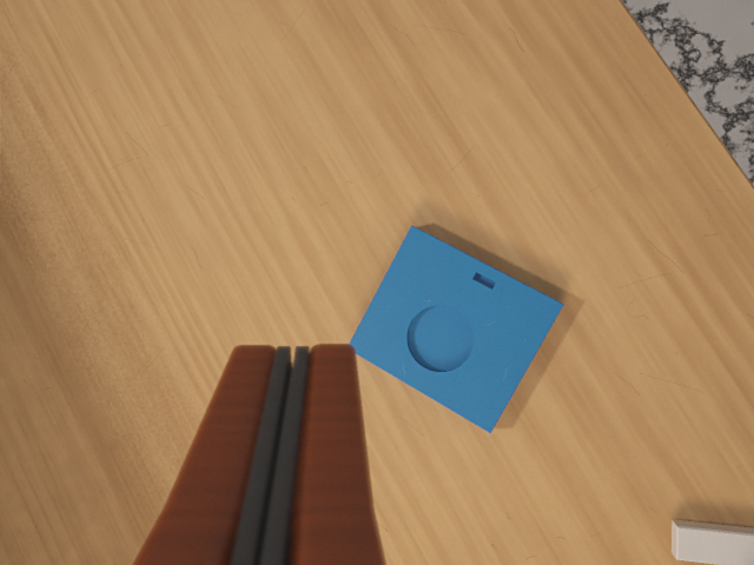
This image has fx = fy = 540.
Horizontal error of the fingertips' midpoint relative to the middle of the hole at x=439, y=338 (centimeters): 1.4
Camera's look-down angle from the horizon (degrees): 77
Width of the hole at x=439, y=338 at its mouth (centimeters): 3.8
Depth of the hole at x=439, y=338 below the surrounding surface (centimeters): 0.4
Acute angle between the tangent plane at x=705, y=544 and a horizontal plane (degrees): 0
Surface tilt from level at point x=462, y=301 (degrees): 0
